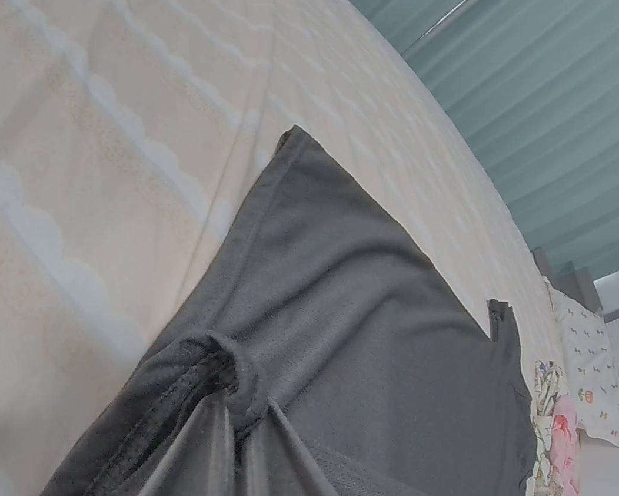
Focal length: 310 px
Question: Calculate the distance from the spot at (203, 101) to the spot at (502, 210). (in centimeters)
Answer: roughly 115.5cm

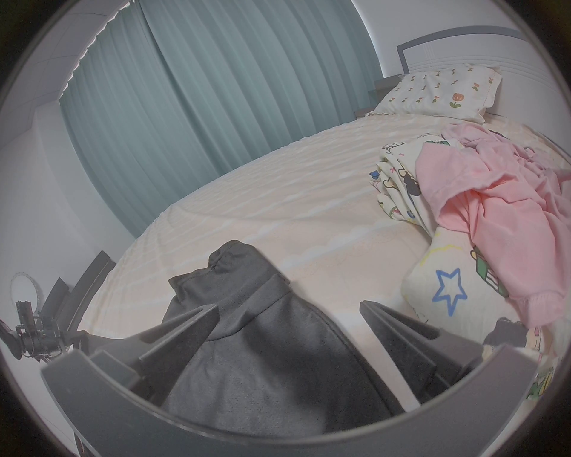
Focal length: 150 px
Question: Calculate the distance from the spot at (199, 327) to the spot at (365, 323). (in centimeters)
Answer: roughly 10.8cm

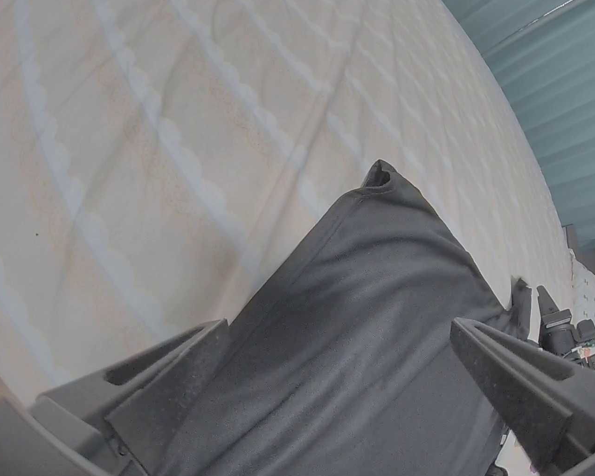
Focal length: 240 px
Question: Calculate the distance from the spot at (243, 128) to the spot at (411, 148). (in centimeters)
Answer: roughly 21.3cm

